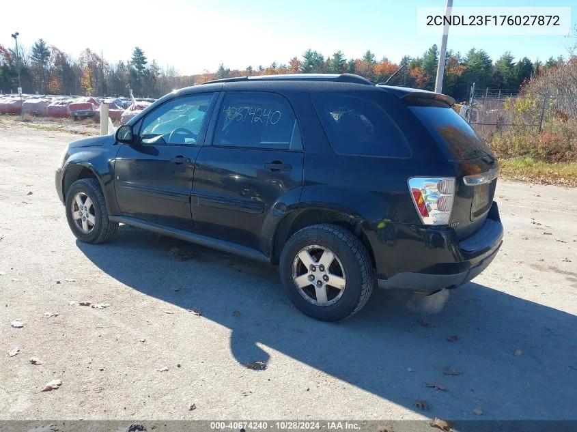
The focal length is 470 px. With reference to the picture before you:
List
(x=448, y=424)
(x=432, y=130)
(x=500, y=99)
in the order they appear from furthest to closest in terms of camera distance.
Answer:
1. (x=500, y=99)
2. (x=432, y=130)
3. (x=448, y=424)

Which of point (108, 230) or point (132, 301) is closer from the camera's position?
point (132, 301)

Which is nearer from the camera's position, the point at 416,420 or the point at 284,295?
the point at 416,420

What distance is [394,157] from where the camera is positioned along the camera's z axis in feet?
11.4

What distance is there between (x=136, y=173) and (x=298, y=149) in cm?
202

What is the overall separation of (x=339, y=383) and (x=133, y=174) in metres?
3.20

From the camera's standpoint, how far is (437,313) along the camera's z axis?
4.12 m

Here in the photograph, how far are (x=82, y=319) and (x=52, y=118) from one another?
32159 millimetres

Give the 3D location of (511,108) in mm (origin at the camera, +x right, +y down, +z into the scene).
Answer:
(8623, -4140, 18031)

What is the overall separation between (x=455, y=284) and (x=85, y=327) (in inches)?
112

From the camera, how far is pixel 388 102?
3.60m

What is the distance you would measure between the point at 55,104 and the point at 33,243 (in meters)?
32.7

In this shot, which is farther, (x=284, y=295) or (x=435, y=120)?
(x=284, y=295)

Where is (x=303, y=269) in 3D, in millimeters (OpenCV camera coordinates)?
(126, 452, 3916)

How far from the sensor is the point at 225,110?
4441 millimetres

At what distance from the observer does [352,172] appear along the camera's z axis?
11.7ft

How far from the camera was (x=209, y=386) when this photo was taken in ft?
9.71

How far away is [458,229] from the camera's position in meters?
3.46

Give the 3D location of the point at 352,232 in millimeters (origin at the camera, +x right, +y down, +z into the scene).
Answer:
(505, 130, 3715)

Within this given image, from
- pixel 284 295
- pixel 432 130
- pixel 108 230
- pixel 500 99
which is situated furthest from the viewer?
pixel 500 99

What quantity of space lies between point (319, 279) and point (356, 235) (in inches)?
18.6

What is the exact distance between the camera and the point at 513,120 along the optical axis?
57.4ft

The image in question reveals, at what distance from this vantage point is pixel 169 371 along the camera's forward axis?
3.10 metres
